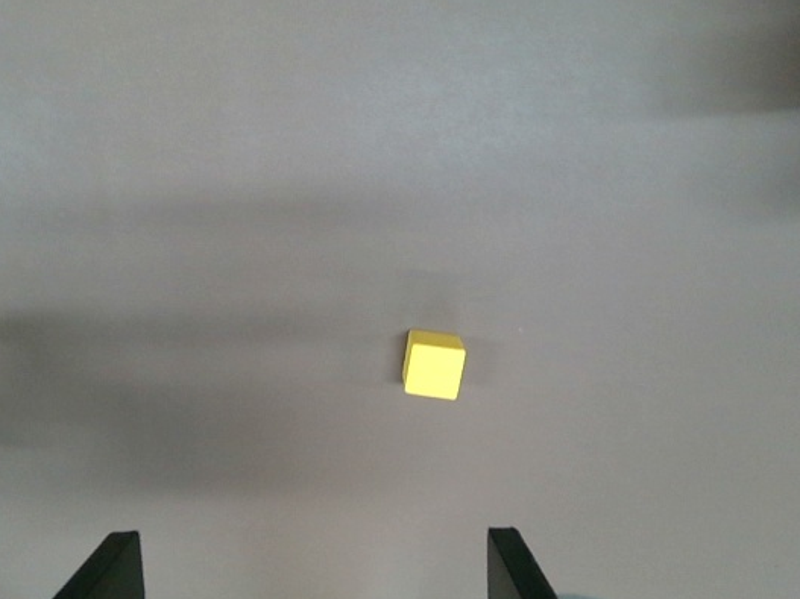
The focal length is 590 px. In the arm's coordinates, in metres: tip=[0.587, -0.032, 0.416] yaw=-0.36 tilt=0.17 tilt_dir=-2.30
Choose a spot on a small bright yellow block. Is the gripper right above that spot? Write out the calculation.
Small bright yellow block: at (436, 354)
Spot straight below the gripper: (365, 269)
Offset right in the picture ≈ 0.065 m
Offset up in the picture ≈ -0.072 m
Picture right, in the arm's axes = (cos(yaw), sin(yaw)) = (cos(-0.36), sin(-0.36)) = (0.936, -0.352)
Picture up, in the arm's axes = (-sin(yaw), cos(yaw)) = (0.352, 0.936)
Move = offset right × picture right + offset up × picture up = 0.065 × (0.936, -0.352) + (-0.072) × (0.352, 0.936) = (0.035, -0.090) m
Target = tip + move = (0.587, -0.032) + (0.035, -0.090) = (0.622, -0.122) m
Length of the move = √(0.035² + (-0.090)²) = 0.097 m
Lined up (within 0.02 m)? 0.097 ≥ 0.02, so no
